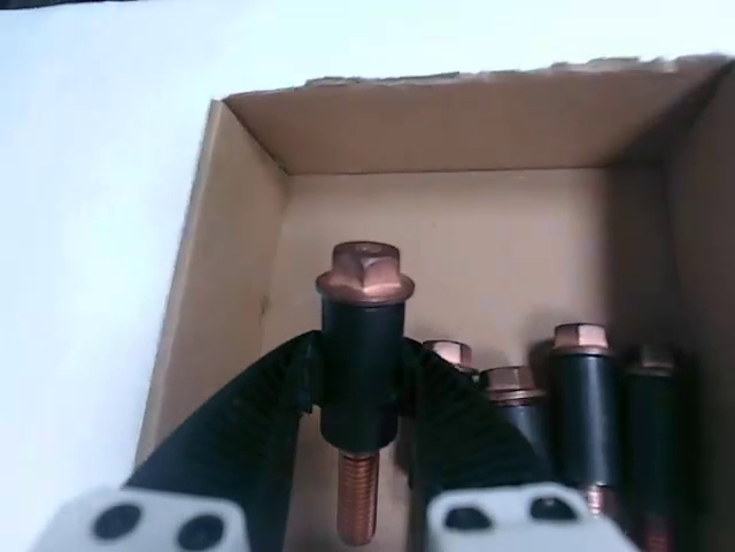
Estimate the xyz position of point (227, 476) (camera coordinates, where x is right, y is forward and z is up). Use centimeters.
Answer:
(-2.4, 8.4, -3.2)

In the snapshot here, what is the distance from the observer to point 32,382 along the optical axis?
21.7 centimetres

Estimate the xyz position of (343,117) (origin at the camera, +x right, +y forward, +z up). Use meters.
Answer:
(-0.012, 0.176, 0.054)

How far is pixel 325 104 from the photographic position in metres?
0.17

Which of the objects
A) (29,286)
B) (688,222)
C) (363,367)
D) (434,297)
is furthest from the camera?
(29,286)

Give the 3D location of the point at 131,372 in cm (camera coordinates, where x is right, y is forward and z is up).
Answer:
(-9.8, 20.7, -3.8)

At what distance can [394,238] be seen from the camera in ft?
0.65

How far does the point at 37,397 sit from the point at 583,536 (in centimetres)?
22.1

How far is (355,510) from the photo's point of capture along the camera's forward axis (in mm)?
140

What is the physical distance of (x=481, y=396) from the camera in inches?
4.36

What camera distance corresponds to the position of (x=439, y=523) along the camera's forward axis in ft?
0.25

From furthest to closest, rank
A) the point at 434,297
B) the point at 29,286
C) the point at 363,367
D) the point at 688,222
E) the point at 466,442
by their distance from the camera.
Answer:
the point at 29,286, the point at 434,297, the point at 688,222, the point at 363,367, the point at 466,442

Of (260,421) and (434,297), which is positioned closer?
(260,421)

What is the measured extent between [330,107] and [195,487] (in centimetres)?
12.7

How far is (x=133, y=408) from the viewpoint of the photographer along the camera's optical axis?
20.1 centimetres

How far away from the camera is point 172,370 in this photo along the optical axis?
0.15 meters

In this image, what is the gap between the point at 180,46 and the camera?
263 mm

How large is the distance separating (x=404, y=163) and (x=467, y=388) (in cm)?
10.8

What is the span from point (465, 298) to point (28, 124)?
24.8 cm

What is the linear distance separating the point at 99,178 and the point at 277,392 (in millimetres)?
189

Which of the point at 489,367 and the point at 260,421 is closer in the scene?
the point at 260,421

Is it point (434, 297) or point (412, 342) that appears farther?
point (434, 297)

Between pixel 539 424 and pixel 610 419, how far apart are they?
19 mm
